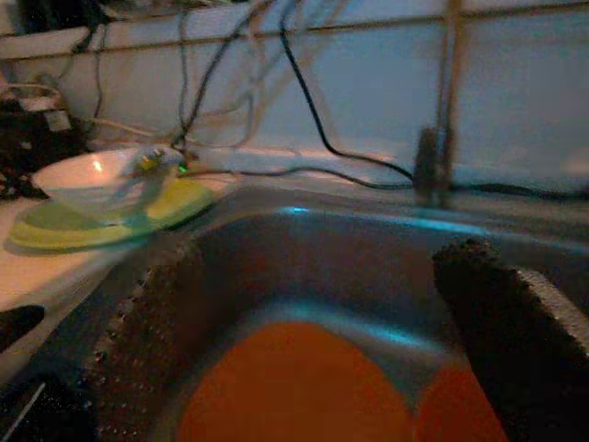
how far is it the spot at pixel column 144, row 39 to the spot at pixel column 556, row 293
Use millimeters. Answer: It comes to 638 mm.
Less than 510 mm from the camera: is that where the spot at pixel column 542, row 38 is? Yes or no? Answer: Yes
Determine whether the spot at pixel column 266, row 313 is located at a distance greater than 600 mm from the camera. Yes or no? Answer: No
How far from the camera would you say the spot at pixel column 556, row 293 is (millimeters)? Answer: 68 mm or so.
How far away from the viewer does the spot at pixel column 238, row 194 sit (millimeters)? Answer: I'd say 505 mm.
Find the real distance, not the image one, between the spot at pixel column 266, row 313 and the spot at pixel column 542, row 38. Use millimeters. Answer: It comes to 434 mm.
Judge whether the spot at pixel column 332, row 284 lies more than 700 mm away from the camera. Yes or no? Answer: No
